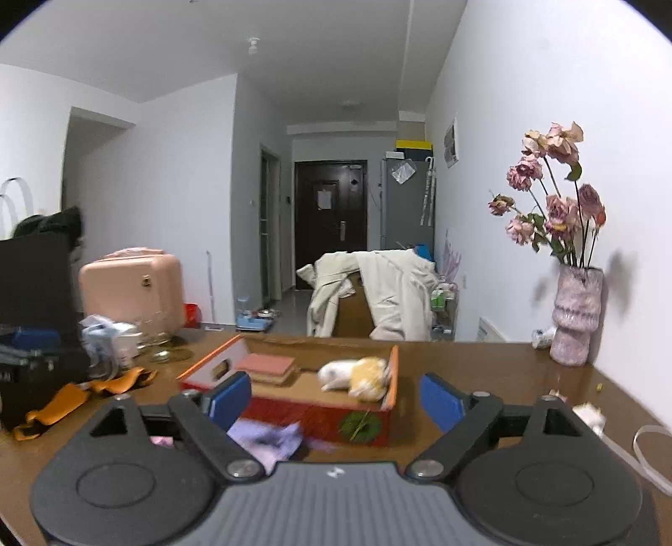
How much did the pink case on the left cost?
I can't tell its price from the photo.
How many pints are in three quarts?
There are six pints in three quarts.
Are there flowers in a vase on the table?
Yes, there are.
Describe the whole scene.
A black and grey gripper with blue pads reaches over a brown table that holds an open red box, a vase of dusty pink flowers, a pink case and assorted clutter. Behind the table, a pale garment is draped over a chair. White walls lead back to a dark door at the far end of the room.
What's the straight distance from the pink sponge block near (264,364) over to the beige coat near (378,303) (feet)?
2.5 ft
